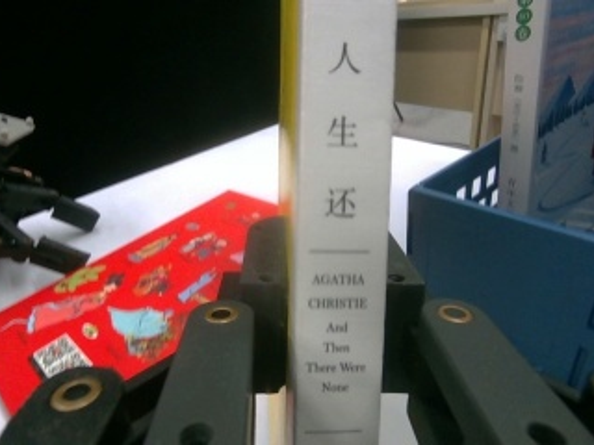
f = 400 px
(1) From the camera, how far is the spot at [411, 232]? I need it in cm.
Solution: 21.0 centimeters
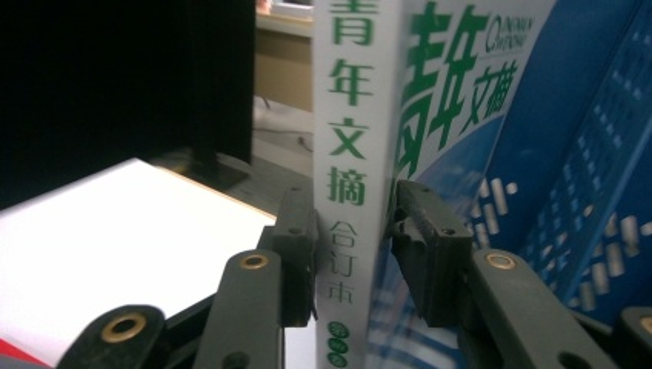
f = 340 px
(2) From the camera, how far is the spot at [151, 154]? I need it in cm.
Solution: 138.5 centimeters
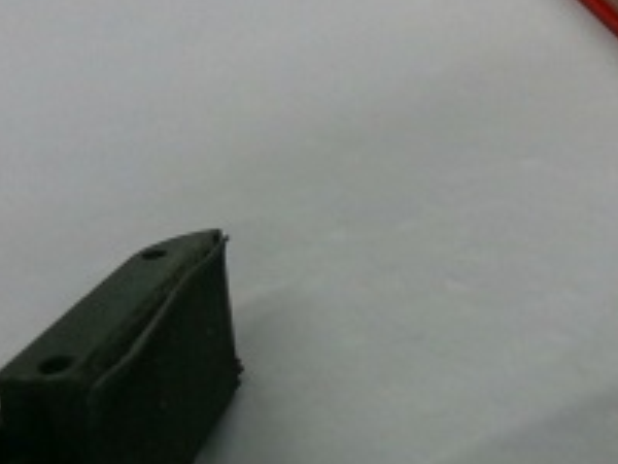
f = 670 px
(3) From the camera, how far is the spot at [217, 320]? I need it in cm.
Solution: 8.7 centimeters
